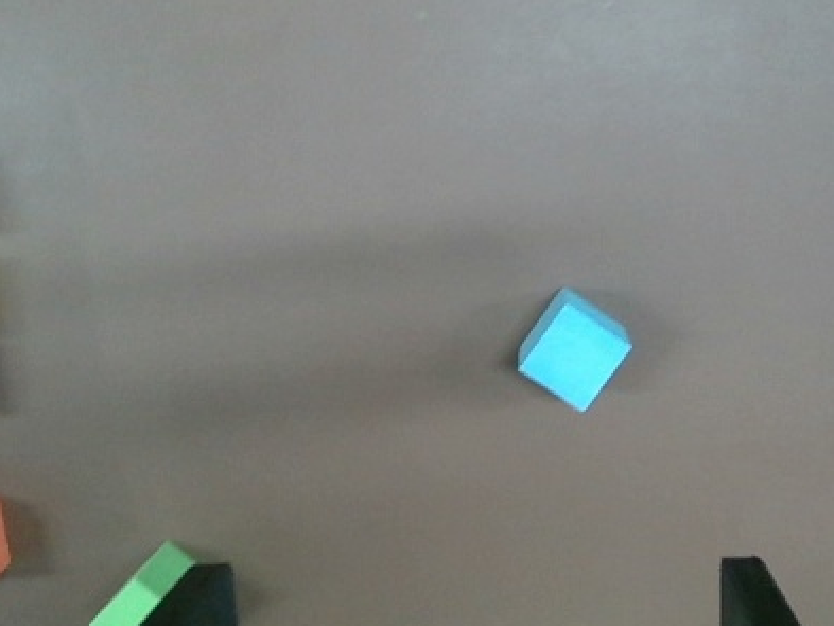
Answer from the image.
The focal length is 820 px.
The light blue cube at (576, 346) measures 7 centimetres across.
